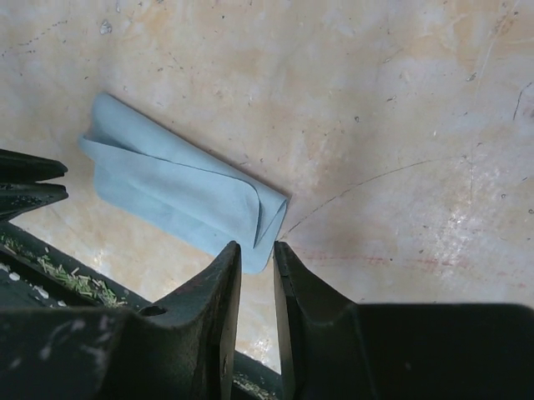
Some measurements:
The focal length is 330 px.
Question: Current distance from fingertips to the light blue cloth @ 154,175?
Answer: Something like 9.4 cm.

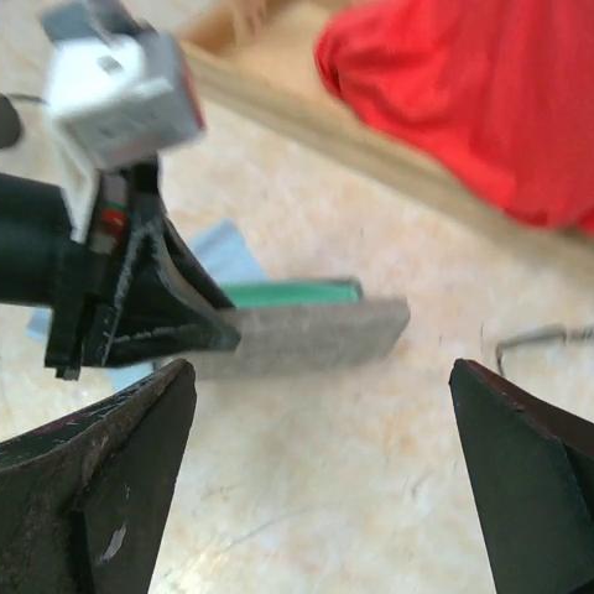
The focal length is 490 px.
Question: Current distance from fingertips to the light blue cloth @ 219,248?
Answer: Something like 33.9 cm.

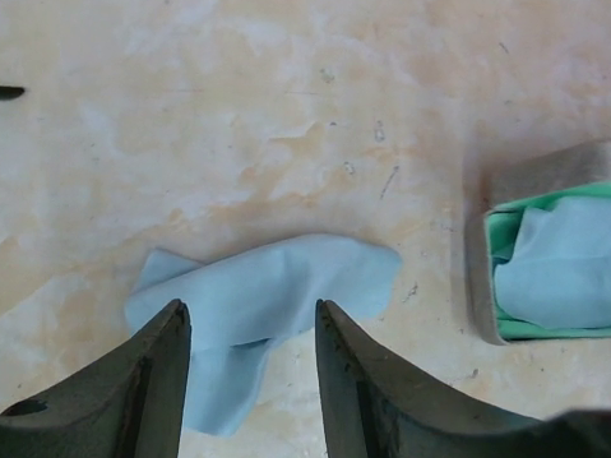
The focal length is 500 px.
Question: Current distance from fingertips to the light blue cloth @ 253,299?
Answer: Something like 6.3 cm.

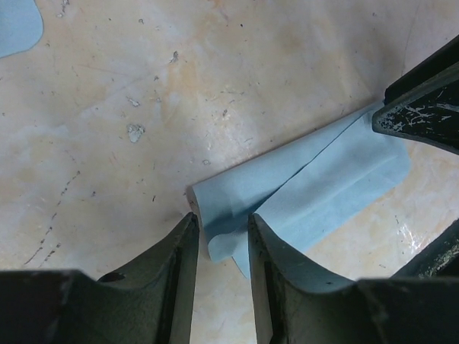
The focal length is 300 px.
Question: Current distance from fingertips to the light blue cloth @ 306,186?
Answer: Something like 5.6 cm.

